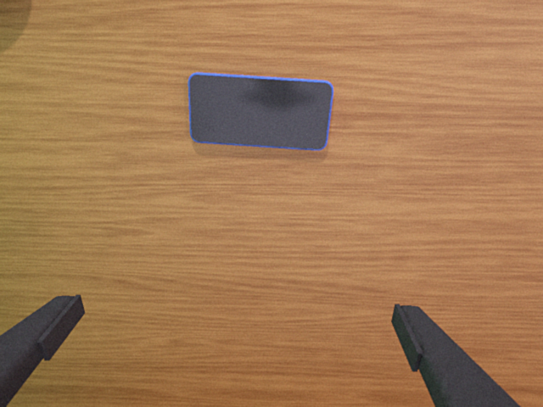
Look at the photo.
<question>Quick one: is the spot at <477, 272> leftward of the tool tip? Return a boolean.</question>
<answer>false</answer>
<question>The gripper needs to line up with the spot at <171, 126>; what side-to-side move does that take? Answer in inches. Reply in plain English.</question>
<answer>The lateral offset of the spot at <171, 126> from the gripper fingertips is 4.3 inches left.</answer>
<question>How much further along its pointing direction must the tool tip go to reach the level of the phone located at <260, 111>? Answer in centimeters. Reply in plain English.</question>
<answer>Along the tool axis, the phone located at <260, 111> sits beyond the tool tip by 29.3 centimeters.</answer>
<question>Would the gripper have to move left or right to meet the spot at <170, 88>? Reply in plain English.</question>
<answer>In this image, the spot at <170, 88> sits on the gripper's left.</answer>
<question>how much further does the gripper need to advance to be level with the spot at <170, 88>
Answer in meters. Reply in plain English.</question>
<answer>The forward offset of the spot at <170, 88> from the gripper's fingertips along the approach axis is 0.303 meters.</answer>
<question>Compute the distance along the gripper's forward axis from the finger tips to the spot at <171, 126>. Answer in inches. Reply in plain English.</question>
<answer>Counting only the direction the gripper points, the spot at <171, 126> is ahead of the jaw tips by 11.9 inches.</answer>
